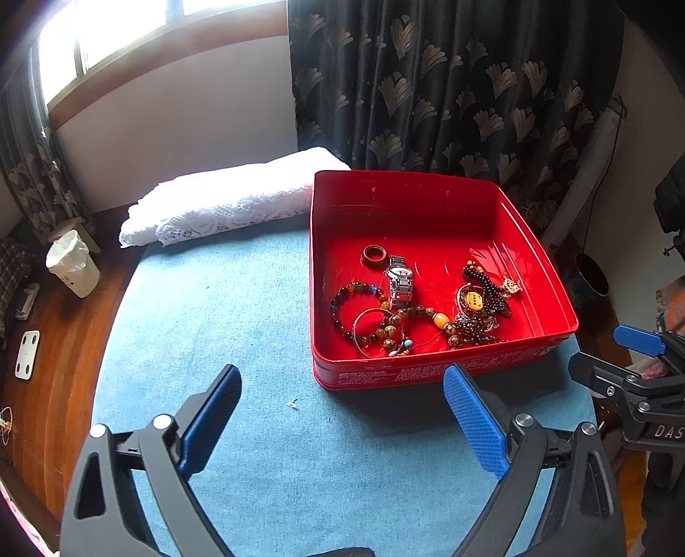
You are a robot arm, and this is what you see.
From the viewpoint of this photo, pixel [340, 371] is 16.7 centimetres away.
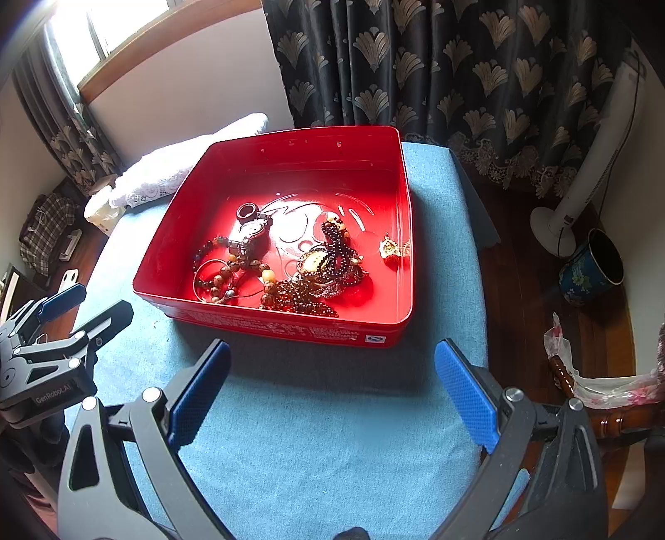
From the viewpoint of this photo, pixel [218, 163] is 30.8 centimetres away.
